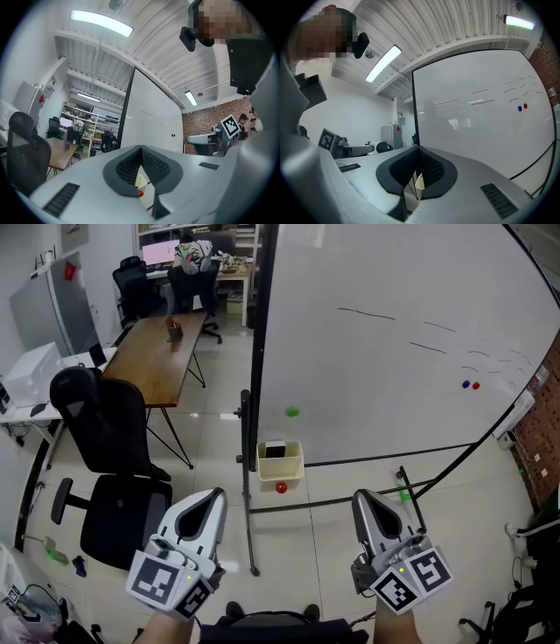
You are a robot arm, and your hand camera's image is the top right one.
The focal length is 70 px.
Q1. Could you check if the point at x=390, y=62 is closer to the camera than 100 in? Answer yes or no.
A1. Yes

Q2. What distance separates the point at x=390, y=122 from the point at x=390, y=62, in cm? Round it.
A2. 244 cm

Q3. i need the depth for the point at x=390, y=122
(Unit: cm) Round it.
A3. 292 cm

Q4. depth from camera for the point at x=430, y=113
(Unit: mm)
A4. 399 mm

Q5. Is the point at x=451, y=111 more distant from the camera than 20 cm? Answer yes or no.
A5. Yes

